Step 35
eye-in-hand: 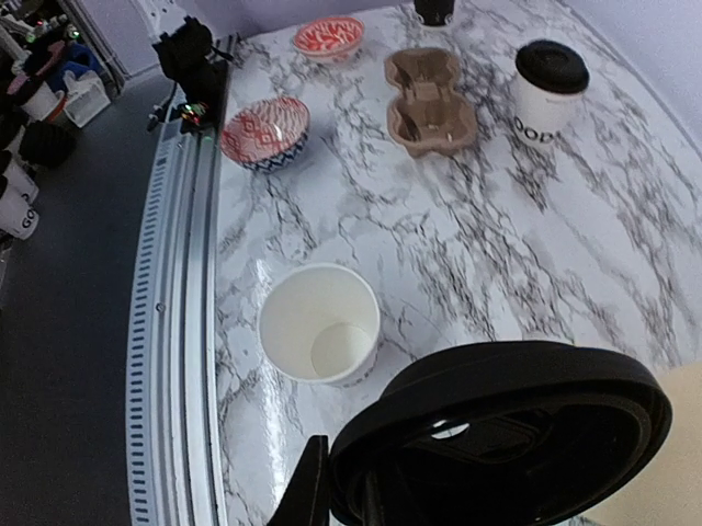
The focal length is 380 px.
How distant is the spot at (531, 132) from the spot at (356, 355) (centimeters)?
33.4 centimeters

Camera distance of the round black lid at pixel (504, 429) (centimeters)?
8.6 centimeters

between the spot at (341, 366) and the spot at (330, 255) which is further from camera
The spot at (330, 255)

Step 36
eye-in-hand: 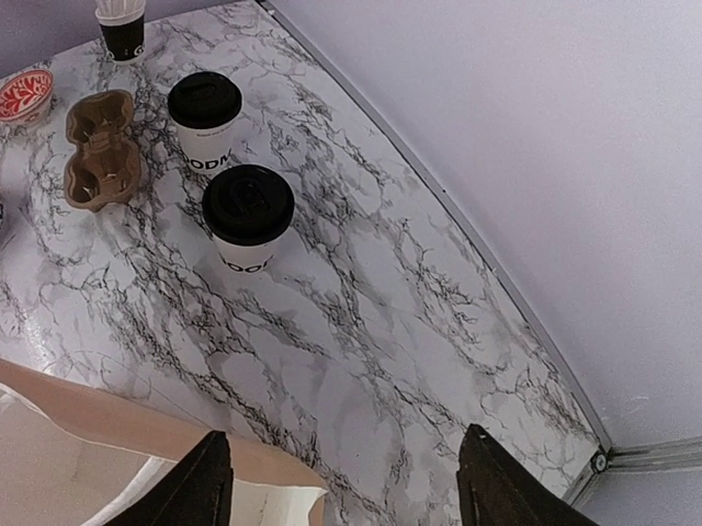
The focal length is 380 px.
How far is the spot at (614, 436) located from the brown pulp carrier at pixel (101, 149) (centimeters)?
86.5 centimeters

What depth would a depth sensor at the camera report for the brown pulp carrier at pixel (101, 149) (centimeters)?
41.3 centimeters

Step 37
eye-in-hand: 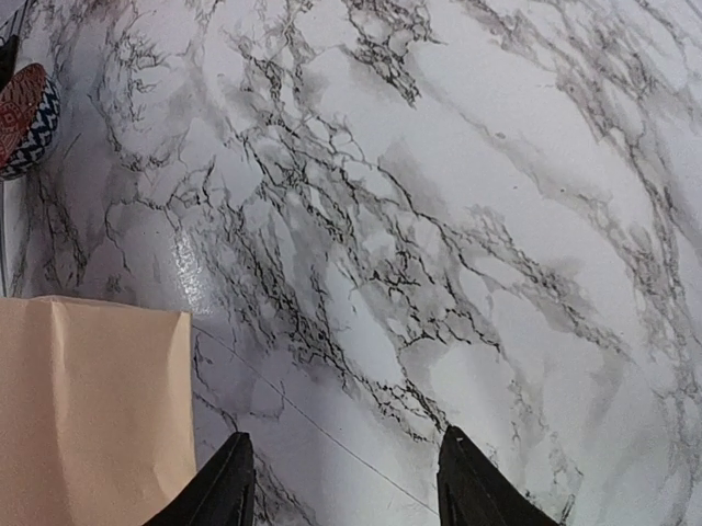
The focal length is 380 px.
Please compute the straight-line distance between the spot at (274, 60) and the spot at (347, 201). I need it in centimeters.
12.3 centimeters

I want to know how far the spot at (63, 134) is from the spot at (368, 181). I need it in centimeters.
29.6 centimeters

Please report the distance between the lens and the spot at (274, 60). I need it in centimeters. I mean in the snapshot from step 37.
24.2 centimeters

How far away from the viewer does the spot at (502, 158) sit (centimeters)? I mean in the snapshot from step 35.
42.7 centimeters

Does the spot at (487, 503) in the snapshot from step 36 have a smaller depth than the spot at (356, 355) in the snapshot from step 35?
Yes

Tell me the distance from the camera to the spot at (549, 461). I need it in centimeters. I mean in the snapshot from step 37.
16.9 centimeters

